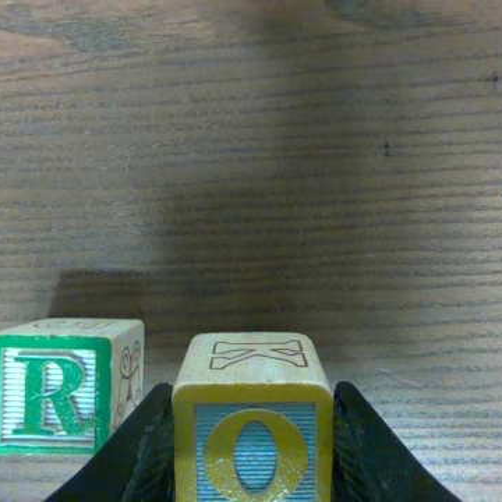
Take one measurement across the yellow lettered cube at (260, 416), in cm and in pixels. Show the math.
Physical size ~ 2.8 cm
Edges: (175, 416), (332, 416)
Apparent size = 332 - 175 = 157 px
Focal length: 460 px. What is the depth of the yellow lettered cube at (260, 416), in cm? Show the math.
Distance = focal length * physical size / apparent size = 460 * 2.8 / 157 = 8.2 cm
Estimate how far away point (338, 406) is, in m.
0.083
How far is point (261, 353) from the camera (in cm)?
9.6
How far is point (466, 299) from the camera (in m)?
0.131
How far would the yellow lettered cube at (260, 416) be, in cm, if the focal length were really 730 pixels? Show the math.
Distance = focal length * physical size / apparent size = 730 * 2.8 / 157 = 13.0 cm
